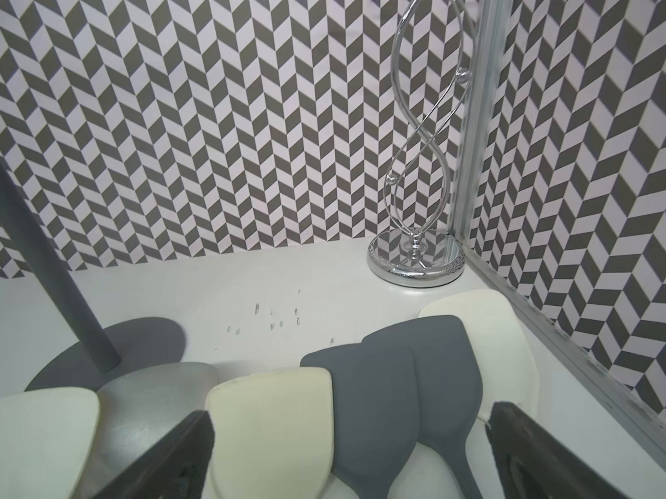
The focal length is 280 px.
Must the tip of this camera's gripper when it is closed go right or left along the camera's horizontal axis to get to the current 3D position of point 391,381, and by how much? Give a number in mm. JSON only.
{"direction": "right", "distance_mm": 42}

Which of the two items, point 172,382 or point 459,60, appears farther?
point 459,60

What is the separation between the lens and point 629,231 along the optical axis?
28.3 centimetres

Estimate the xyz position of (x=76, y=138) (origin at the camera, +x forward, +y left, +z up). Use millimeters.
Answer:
(388, 363, 147)

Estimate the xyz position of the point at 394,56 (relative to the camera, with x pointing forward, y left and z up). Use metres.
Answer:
(0.361, -0.077, 0.226)

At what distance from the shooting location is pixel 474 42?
1.358 ft

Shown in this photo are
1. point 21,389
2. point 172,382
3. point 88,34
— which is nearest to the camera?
point 172,382

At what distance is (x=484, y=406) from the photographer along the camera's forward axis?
0.699 ft

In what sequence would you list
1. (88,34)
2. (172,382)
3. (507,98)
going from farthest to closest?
(507,98) → (88,34) → (172,382)

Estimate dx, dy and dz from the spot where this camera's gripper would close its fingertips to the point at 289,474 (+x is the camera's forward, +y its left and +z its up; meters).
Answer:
(0.090, 0.032, -0.088)

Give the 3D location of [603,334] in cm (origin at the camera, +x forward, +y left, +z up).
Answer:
(31.5, -29.8, -8.8)

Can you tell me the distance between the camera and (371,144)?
18.46 inches

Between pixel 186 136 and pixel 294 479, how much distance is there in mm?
424

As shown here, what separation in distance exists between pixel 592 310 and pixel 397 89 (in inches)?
13.30

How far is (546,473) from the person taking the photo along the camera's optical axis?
0.221ft

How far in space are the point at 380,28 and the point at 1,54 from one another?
481 millimetres

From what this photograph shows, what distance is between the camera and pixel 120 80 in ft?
1.21

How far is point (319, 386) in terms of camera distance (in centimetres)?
20.7

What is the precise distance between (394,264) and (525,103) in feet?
0.86

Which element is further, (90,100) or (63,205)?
(63,205)

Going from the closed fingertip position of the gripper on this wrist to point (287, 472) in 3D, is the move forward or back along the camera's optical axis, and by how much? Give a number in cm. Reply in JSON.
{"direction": "forward", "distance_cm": 9.0}

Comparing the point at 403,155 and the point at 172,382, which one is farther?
the point at 403,155

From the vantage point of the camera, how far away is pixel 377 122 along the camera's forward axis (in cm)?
45.5

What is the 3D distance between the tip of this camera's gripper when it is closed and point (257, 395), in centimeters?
13.0

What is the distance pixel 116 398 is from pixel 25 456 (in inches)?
2.15

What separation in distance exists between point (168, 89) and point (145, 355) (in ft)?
1.07

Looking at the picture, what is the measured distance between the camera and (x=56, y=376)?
261 millimetres
